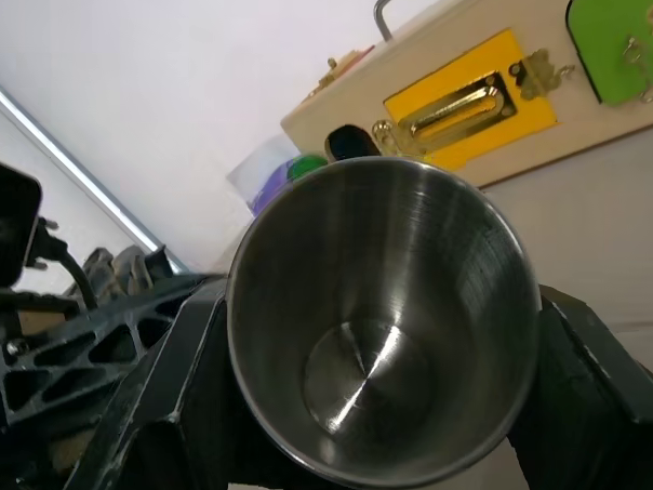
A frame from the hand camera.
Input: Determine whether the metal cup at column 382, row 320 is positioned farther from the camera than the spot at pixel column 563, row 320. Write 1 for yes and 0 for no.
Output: 1
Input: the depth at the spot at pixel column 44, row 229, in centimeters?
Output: roughly 17.0 centimeters
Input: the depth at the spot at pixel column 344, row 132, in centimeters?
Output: roughly 34.1 centimeters
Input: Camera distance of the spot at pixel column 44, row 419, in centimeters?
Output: roughly 9.2 centimeters
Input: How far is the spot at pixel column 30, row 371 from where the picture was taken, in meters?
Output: roughly 0.096 meters
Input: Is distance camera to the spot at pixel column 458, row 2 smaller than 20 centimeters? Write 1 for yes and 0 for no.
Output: 0
